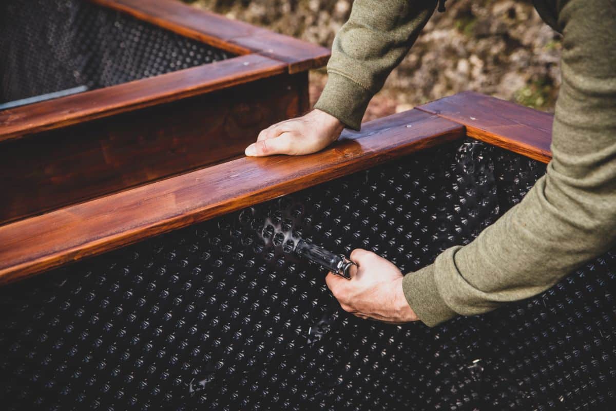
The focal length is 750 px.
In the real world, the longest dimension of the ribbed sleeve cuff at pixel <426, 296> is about 85mm.
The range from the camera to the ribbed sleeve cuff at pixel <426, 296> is 1125mm.
